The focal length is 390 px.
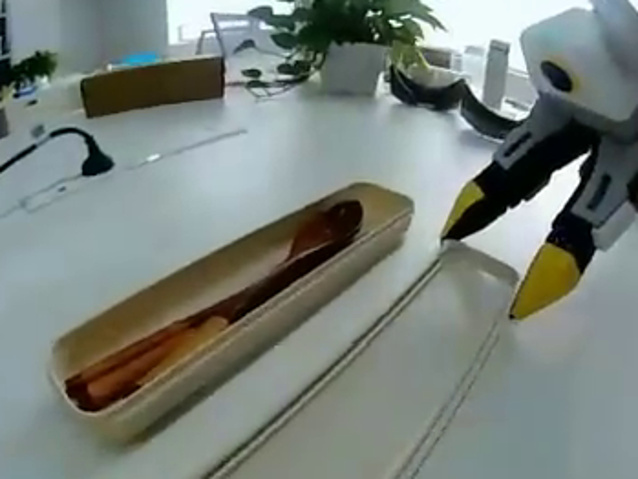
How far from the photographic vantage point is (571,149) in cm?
21.5

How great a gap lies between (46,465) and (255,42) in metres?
0.85

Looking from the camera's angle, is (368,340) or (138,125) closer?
(368,340)

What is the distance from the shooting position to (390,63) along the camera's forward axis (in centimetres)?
85.1

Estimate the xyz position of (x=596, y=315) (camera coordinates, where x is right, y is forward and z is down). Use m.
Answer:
(0.194, 0.214, 0.040)

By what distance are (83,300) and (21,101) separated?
277.8 centimetres

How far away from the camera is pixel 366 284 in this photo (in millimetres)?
217

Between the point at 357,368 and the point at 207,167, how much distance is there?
0.28 metres

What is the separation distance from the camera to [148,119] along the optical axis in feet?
1.97

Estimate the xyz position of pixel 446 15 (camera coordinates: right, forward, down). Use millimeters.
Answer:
(866, 2203, -1550)

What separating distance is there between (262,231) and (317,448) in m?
0.12

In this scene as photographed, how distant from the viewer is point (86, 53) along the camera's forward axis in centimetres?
437.8

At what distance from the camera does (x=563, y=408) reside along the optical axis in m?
0.15

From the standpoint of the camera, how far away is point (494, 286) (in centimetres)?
22.8

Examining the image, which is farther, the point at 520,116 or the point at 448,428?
the point at 520,116

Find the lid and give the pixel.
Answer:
(339, 443)

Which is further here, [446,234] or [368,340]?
[446,234]

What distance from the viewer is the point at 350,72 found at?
0.83m
